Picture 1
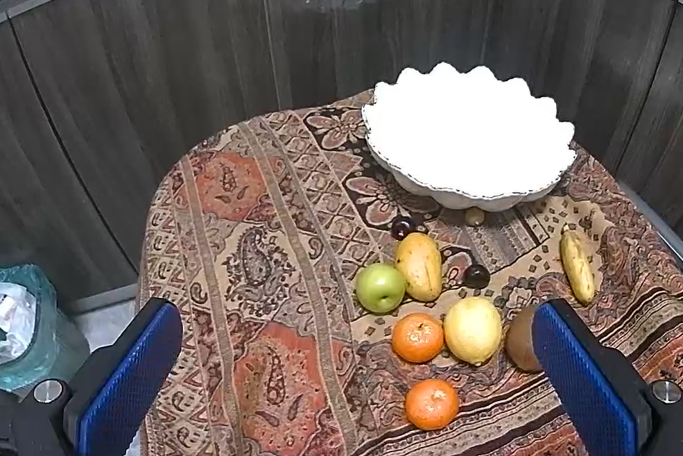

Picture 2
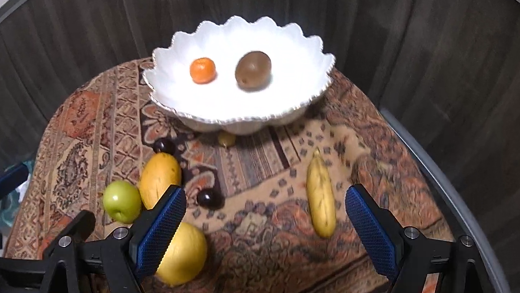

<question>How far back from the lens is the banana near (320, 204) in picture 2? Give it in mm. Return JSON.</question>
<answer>{"value_mm": 206}</answer>
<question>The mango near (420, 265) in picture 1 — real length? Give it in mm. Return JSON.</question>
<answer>{"value_mm": 73}</answer>
